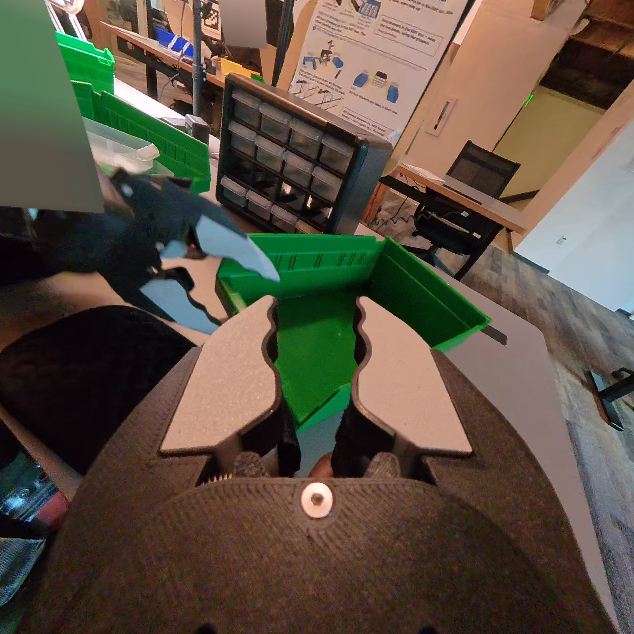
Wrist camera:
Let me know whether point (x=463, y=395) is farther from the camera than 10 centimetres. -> No
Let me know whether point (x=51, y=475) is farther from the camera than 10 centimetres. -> Yes
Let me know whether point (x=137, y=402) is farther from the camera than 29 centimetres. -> No
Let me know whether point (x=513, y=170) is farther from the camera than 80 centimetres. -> Yes
